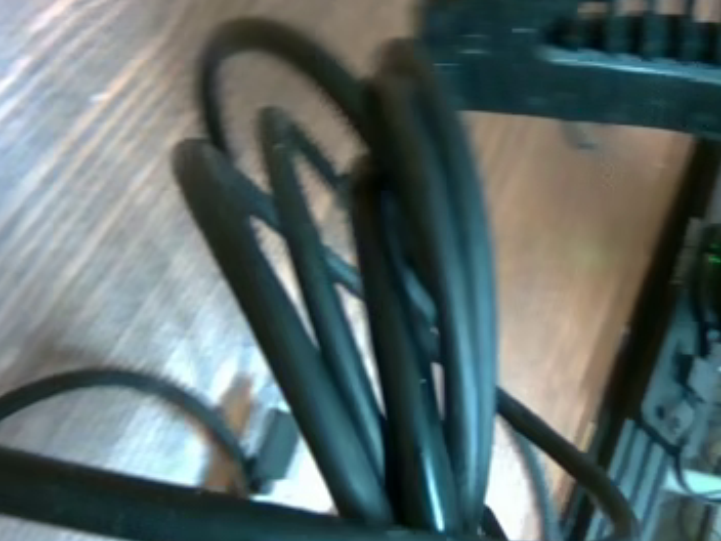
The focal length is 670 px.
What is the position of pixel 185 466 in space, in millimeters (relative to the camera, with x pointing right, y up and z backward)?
(-54, -62, -216)

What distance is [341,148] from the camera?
247 millimetres

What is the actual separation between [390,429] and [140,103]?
0.164 m

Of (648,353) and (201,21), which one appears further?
(648,353)

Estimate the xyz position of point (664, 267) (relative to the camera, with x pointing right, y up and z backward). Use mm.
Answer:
(174, 2, -362)

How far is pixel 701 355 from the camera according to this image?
34.9 centimetres

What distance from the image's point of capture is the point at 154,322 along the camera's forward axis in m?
0.210

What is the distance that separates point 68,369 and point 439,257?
6.11 inches

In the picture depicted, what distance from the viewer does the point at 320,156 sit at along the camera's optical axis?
0.236 metres

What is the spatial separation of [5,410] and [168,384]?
43 mm

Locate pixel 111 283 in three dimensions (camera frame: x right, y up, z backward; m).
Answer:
(-0.071, -0.004, -0.202)

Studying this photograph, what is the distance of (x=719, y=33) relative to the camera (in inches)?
3.35

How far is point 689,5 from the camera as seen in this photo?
3.32 inches

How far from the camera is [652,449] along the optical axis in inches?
13.39

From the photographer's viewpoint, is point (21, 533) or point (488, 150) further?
point (488, 150)

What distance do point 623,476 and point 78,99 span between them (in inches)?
11.54

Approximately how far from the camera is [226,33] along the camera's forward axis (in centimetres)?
21.6

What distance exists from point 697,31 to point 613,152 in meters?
0.281

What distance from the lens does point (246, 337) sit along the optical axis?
0.228 meters

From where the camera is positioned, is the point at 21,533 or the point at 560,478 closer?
the point at 21,533

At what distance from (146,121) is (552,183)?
0.192m

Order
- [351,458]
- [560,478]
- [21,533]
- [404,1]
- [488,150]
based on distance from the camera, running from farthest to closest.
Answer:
1. [560,478]
2. [488,150]
3. [404,1]
4. [21,533]
5. [351,458]

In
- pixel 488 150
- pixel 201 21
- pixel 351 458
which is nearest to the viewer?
pixel 351 458
